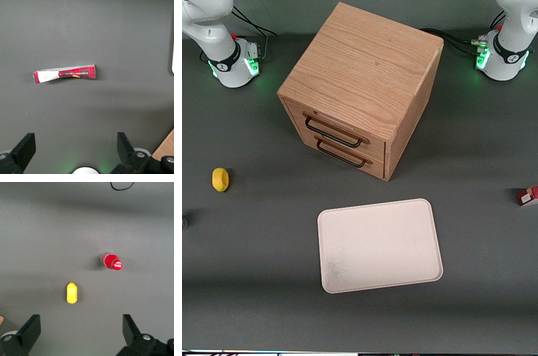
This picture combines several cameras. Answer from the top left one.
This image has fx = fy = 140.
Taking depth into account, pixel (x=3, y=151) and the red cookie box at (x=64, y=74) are 22 in apart.
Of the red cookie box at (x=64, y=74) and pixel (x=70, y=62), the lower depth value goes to the red cookie box at (x=64, y=74).
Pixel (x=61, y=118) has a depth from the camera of 25 in.
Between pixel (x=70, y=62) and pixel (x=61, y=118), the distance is 10 in.
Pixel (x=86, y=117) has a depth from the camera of 24 in.
